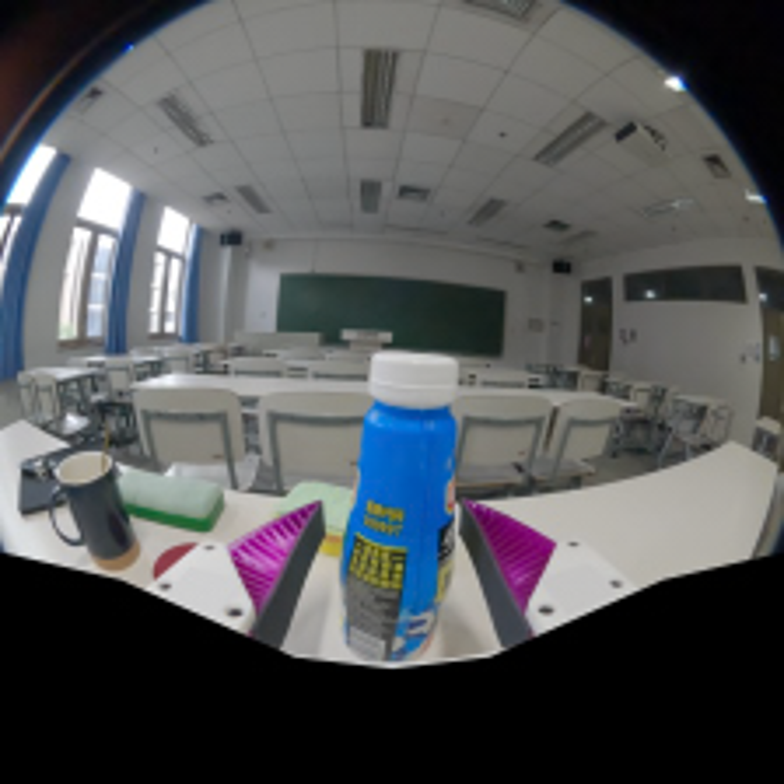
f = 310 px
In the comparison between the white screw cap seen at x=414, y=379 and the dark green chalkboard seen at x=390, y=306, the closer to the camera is the white screw cap.
